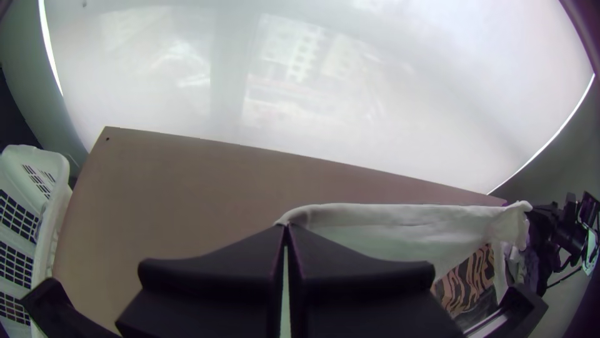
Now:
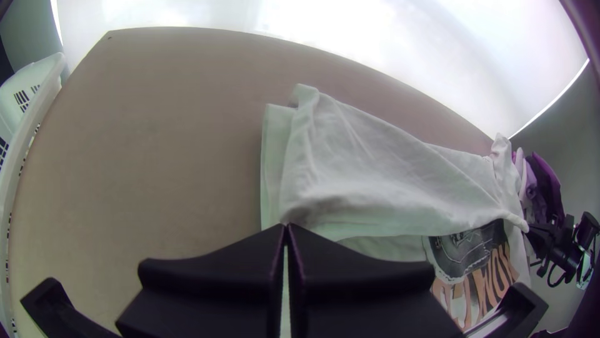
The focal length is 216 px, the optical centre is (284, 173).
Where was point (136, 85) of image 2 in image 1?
[146, 219]
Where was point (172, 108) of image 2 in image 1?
[183, 252]
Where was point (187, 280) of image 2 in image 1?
on the gripper
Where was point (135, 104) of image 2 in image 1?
[149, 243]
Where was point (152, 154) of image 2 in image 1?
hidden
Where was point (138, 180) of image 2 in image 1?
hidden
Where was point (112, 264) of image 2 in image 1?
out of view
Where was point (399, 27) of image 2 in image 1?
[400, 105]
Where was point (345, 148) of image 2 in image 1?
hidden
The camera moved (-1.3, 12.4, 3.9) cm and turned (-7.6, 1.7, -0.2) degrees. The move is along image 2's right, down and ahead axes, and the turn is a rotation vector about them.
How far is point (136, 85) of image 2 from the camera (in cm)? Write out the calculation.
Match in image 1: (146, 219)
Lens distortion: too large to triangulate
Depth ≈ 18.2 cm
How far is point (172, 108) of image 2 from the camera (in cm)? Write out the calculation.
Match in image 1: (183, 252)
Lens distortion: too large to triangulate
Depth ≈ 18.3 cm
